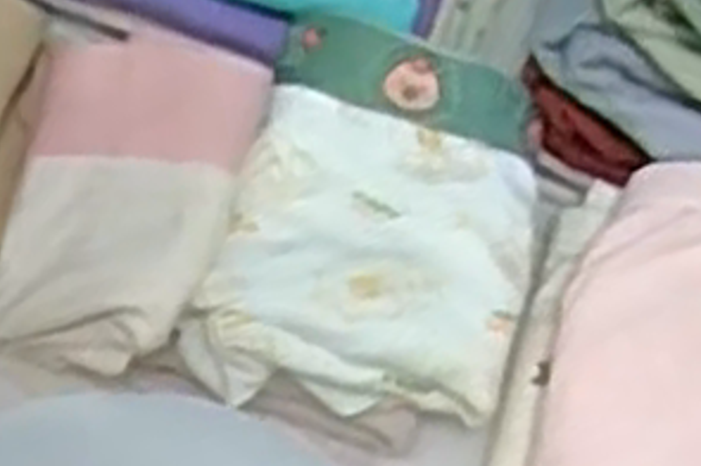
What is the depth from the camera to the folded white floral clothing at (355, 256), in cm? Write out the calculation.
Edges: (189, 300), (498, 398)
Actual span parallel to the image plane ≈ 9.3 cm
Span in the image = √((498 - 189)² + (398 - 300)²) = 324 px
Focal length ≈ 1700 px
Distance = focal length × actual span / span in the image = 1700 × 9.3 / 324 = 48.8 cm
